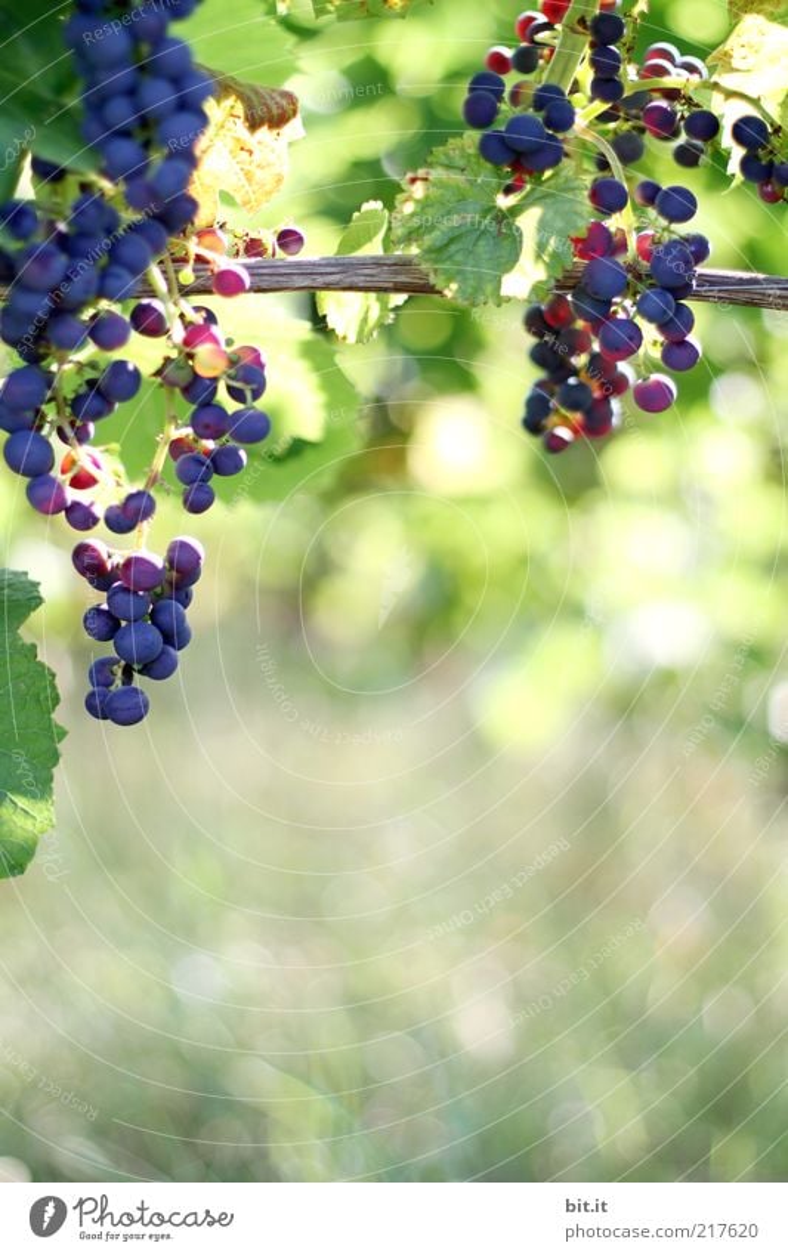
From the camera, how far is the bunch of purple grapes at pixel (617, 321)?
Somewhere near 696 mm.

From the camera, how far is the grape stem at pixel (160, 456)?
Somewhere near 639 mm.

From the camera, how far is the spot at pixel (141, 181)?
Somewhere near 602 mm.

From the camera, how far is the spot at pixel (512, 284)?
Somewhere near 682 mm.

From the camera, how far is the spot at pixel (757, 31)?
Somewhere near 727 mm.

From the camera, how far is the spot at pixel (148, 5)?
Somewhere near 599 mm.

